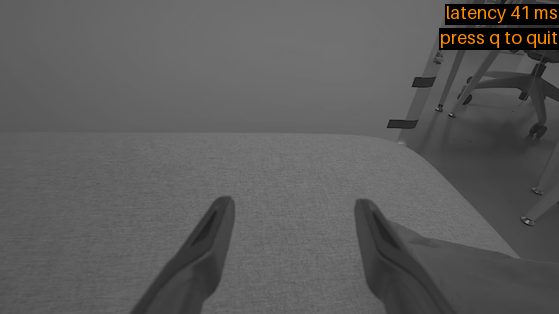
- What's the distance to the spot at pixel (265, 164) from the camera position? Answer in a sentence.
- The camera is 338 mm from the spot at pixel (265, 164).
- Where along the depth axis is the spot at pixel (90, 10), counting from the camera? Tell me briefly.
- 474 mm.
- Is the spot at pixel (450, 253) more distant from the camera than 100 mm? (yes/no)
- yes
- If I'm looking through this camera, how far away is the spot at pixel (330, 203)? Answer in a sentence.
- The camera is 292 mm from the spot at pixel (330, 203).
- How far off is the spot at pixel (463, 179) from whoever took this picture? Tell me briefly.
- Around 1186 mm.
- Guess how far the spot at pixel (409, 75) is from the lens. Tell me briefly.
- Estimated at 592 mm.
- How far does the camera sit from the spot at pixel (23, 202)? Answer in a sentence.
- It's 247 mm away.
